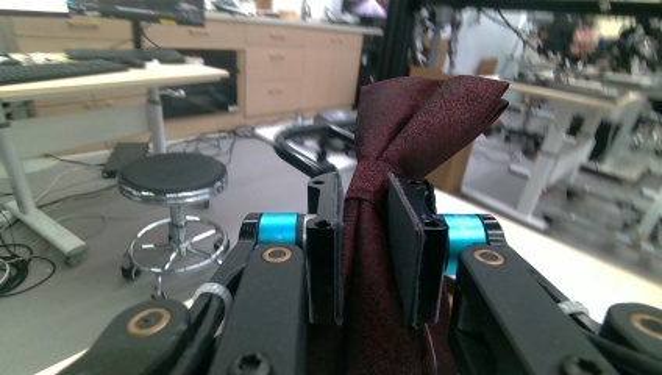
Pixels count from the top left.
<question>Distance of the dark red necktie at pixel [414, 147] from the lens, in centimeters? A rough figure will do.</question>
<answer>12 centimeters</answer>
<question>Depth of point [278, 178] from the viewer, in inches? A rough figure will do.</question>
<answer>80 inches</answer>
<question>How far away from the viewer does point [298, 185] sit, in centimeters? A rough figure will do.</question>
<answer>197 centimeters</answer>
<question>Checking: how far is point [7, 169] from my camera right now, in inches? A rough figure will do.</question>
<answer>49 inches</answer>
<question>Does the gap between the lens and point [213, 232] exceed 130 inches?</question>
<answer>Nope</answer>
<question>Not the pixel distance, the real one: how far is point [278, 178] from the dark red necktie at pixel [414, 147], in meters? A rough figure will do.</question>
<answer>1.94 meters</answer>
